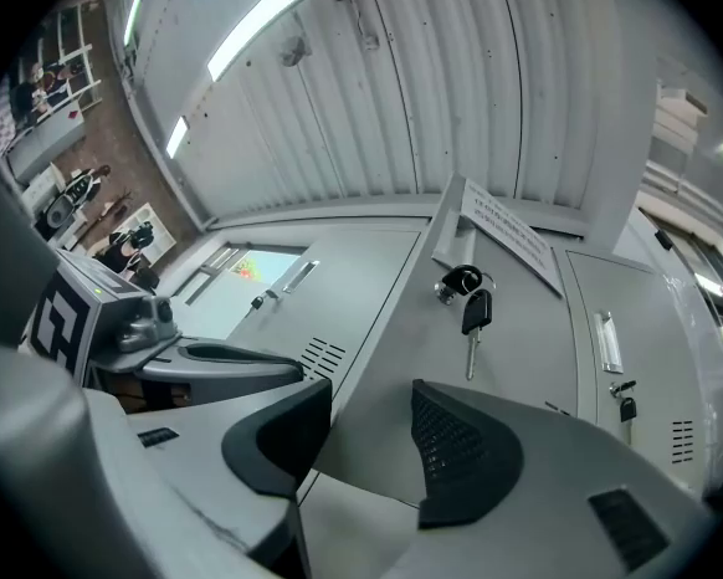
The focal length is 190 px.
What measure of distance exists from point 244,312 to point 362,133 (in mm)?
1818

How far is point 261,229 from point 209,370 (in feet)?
8.36

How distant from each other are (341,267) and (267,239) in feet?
7.60

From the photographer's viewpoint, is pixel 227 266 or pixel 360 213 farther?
pixel 227 266

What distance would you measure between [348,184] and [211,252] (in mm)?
2897

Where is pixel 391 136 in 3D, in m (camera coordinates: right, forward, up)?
(0.203, 1.079, 1.073)

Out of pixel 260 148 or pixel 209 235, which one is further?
pixel 209 235

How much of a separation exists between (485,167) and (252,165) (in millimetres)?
2371

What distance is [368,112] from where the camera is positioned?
1006mm

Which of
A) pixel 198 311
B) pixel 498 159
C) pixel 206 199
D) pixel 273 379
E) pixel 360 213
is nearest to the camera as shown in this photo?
pixel 273 379

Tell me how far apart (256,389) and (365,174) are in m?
1.66

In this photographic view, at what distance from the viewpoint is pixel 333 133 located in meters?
1.23

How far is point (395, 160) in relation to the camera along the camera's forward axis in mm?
1216

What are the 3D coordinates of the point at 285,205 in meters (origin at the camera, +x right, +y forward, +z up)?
(-0.937, 2.092, 1.017)

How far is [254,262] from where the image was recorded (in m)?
2.30

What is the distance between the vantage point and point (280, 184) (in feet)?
6.17

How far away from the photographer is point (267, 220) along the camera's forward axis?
2.15m

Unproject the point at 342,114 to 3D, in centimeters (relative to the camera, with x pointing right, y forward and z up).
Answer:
(-15.7, 108.5, 129.2)

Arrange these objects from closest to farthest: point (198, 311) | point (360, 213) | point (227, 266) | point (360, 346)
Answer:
point (360, 346), point (360, 213), point (198, 311), point (227, 266)

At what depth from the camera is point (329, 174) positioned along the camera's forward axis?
1544mm

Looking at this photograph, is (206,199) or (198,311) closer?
(198,311)

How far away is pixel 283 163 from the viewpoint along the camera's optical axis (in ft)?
5.38

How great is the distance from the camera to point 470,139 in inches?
34.32
